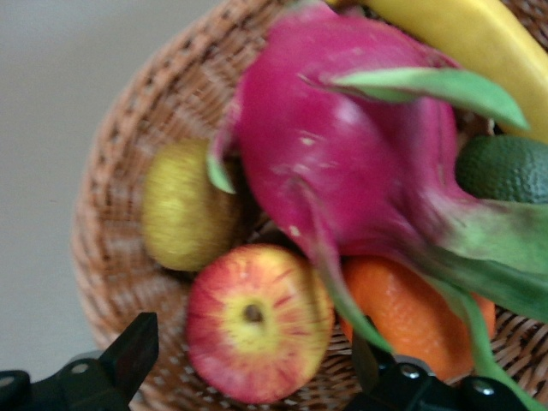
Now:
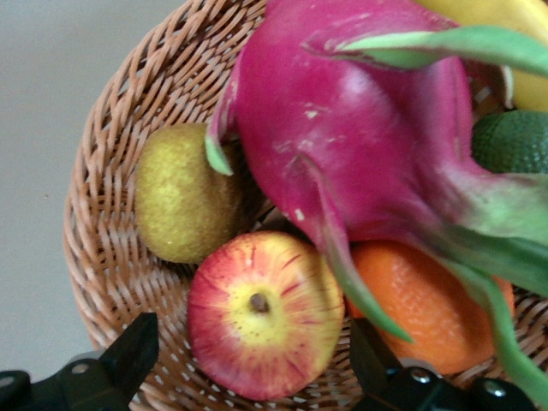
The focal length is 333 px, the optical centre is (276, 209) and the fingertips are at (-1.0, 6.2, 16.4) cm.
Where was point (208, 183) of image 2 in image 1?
[209, 197]
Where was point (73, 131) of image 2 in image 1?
[79, 140]
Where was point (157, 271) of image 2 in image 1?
[159, 277]
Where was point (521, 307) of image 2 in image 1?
[501, 320]
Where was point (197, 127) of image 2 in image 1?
[200, 143]
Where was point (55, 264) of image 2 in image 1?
[60, 267]
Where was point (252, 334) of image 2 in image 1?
[245, 342]
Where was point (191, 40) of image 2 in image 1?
[195, 59]
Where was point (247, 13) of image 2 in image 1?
[250, 34]
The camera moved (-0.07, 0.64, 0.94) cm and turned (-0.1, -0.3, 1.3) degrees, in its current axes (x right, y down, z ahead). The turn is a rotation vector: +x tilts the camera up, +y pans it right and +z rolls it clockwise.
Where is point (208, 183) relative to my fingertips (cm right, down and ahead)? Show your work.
In image 1: (209, 197)
Lens distortion: small
With the camera's turn undone = (209, 197) rotated by (0.1, 0.3, -1.3) degrees = (211, 198)
Parallax in y = 198 - 183 = 15 px
Pixels from centre = 198 - 209 = -11 px
Depth = (focal length * move down - pixels from centre * move ahead) / parallax = (333 * 0.64 - (-11) * 0.94) / 15 = (213.12 - (-10.34)) / 15 = 223.46 / 15 = 14.9 cm
Right of the camera = (x - centre x) * depth / focal length = (208 - 276) * 14.9 / 333 = -3.0 cm
Down from the camera = (y - centre y) * depth / focal length = (183 - 209) * 14.9 / 333 = -1.2 cm
From the fingertips = (right, down, depth) - fingertips = (-3.0, -1.2, 14.9) - (-1.0, 6.2, 16.4) = (-2.0, -7.4, -1.5) cm
If I closed now, would that point be between the fingertips? no
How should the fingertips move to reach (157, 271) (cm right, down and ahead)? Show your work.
In image 1: (159, 277)
Lens distortion: small
With the camera's turn undone = (159, 277) rotated by (0.1, 0.3, -1.3) degrees = (163, 279)
Parallax in y = 279 - 271 = 8 px, too small to triangulate
Depth by eye ~ 17.6 cm
Right of the camera = (x - centre x) * depth / focal length = (157 - 276) * 17.6 / 333 = -6.3 cm
Down from the camera = (y - centre y) * depth / focal length = (271 - 209) * 17.6 / 333 = 3.3 cm
From the fingertips = (right, down, depth) - fingertips = (-6.3, 3.3, 17.6) - (-1.0, 6.2, 16.4) = (-5.3, -2.9, 1.2) cm
If I closed now, would that point be between the fingertips? no
